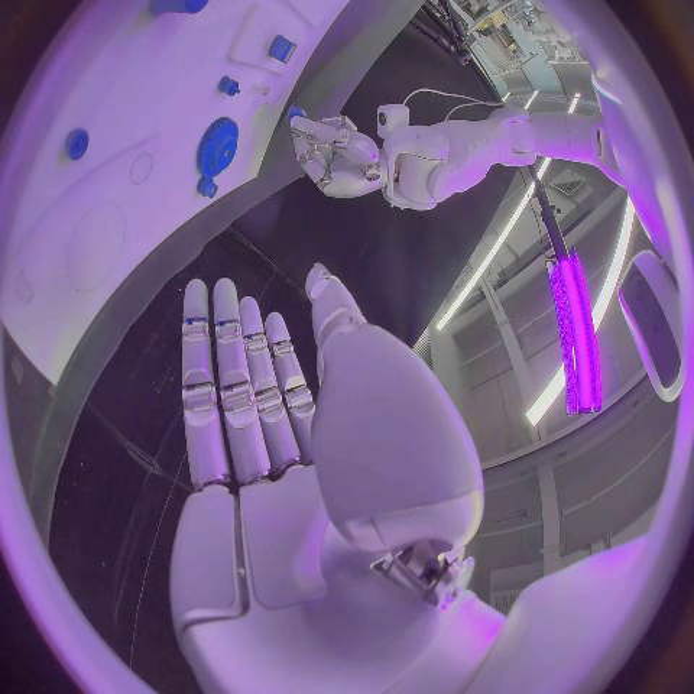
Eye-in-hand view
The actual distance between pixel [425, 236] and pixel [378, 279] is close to 37.6 cm.
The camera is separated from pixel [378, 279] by 114.7 cm.
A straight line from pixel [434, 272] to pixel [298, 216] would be 90.5 cm long.
